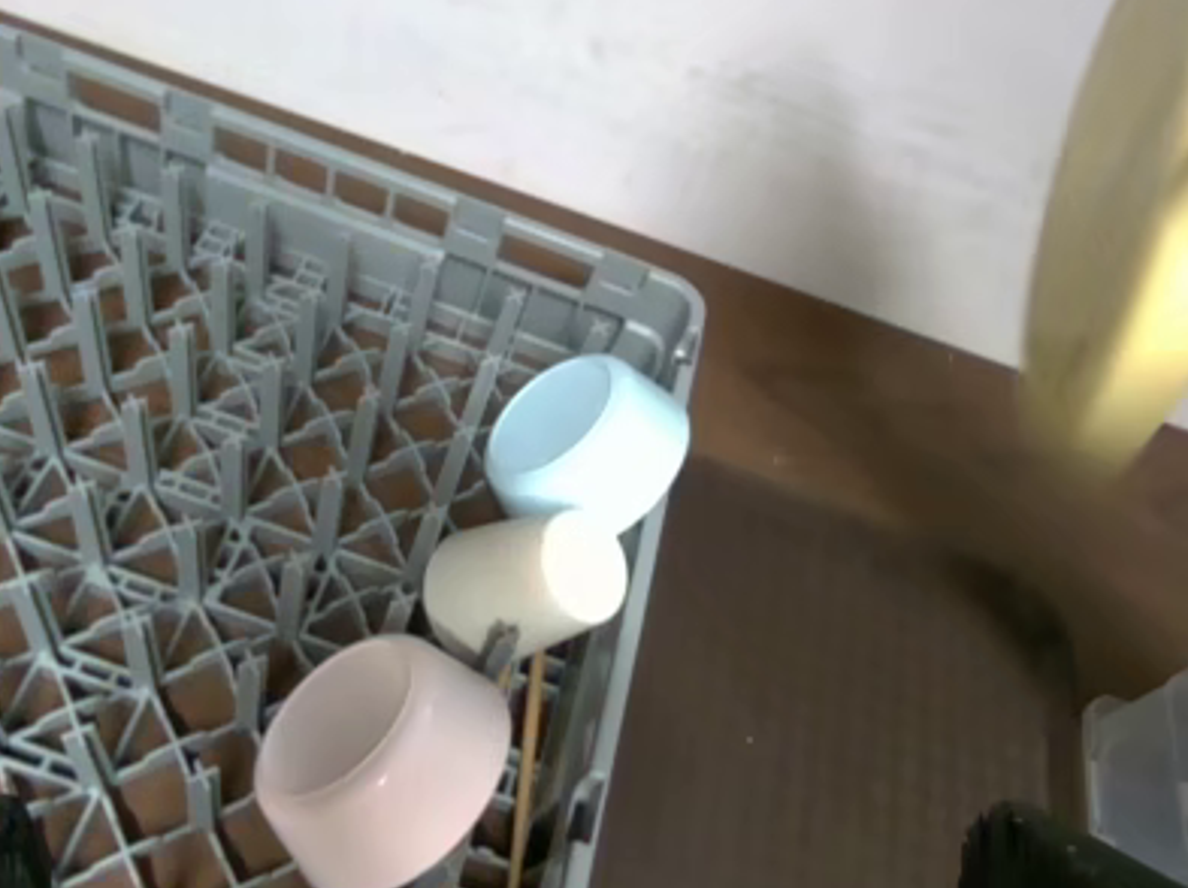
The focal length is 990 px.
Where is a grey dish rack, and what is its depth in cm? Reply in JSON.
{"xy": [58, 478], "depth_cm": 54.8}
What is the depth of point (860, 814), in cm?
55.5
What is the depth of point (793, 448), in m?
0.687
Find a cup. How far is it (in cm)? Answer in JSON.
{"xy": [382, 753], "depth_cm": 39.5}
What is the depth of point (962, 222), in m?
0.690
